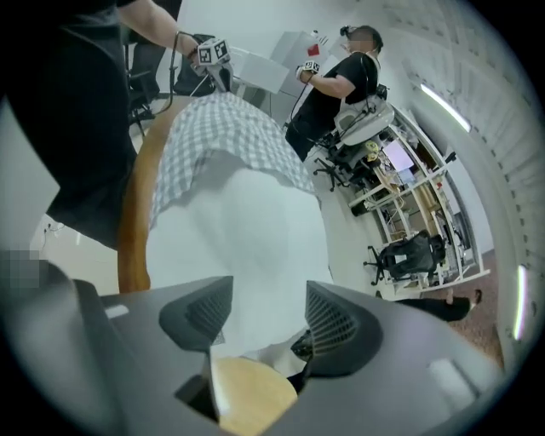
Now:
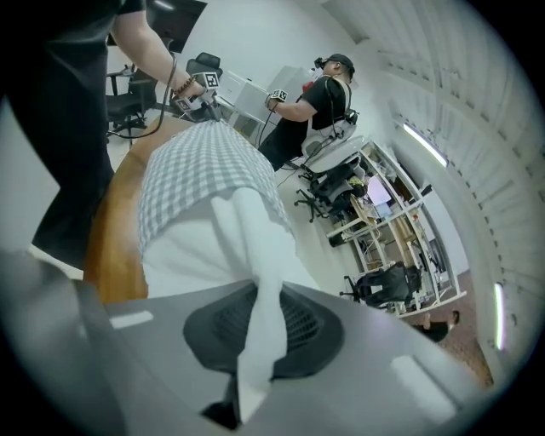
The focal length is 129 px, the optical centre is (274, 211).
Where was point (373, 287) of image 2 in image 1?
[397, 256]
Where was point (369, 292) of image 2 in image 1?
[393, 262]
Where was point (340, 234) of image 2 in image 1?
[362, 203]
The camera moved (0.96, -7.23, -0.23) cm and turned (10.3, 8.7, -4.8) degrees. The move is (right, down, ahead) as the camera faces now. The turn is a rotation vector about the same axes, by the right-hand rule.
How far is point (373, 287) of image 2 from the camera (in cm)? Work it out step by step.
Same point in image 1: (397, 256)
Lens distortion: too large to triangulate
Depth ≈ 132.2 cm
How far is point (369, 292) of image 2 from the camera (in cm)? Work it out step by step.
Same point in image 1: (393, 262)
Lens distortion: too large to triangulate
Depth ≈ 132.6 cm
